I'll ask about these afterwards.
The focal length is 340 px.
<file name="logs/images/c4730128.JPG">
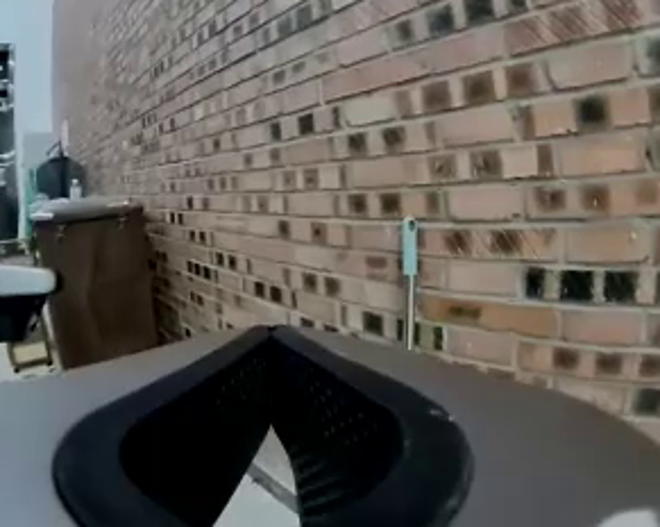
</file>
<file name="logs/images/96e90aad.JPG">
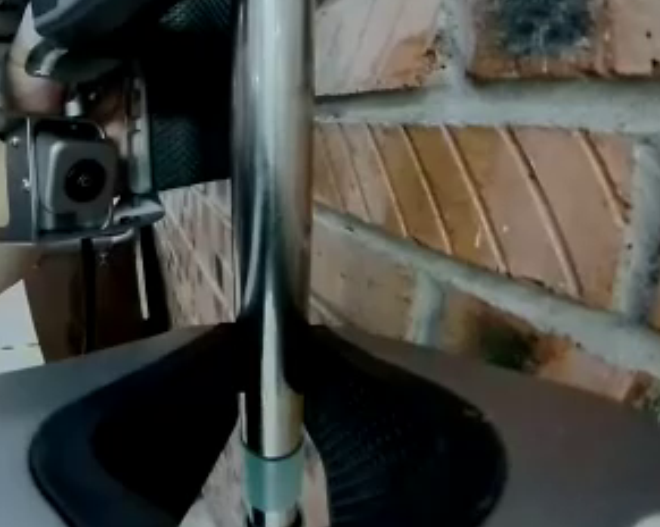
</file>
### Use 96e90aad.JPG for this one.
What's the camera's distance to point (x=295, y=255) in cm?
It's roughly 9.8 centimeters from the lens.

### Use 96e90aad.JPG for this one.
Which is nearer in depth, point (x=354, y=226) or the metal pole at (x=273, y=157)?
The metal pole at (x=273, y=157).

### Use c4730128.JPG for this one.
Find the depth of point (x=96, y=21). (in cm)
158.7 centimeters from the camera.

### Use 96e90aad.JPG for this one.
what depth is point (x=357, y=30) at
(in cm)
Its depth is about 14.0 centimeters.

